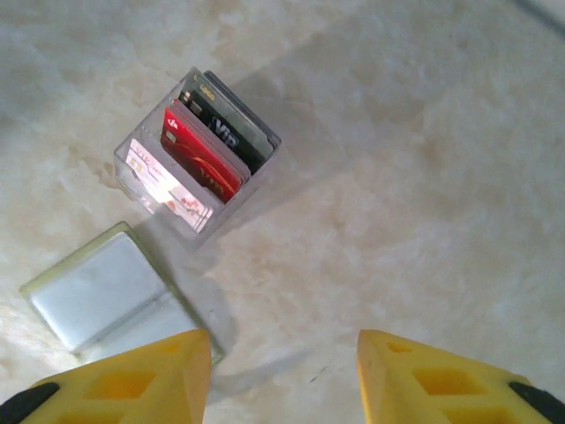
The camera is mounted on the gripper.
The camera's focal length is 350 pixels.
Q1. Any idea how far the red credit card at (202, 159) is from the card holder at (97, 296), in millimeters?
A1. 153

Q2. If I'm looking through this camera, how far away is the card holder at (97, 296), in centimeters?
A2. 30.3

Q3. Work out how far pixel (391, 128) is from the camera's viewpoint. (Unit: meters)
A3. 0.376

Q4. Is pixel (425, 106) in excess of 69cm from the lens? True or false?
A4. False.

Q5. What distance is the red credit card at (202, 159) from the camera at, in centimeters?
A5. 28.3

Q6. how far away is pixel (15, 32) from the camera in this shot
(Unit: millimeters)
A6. 339

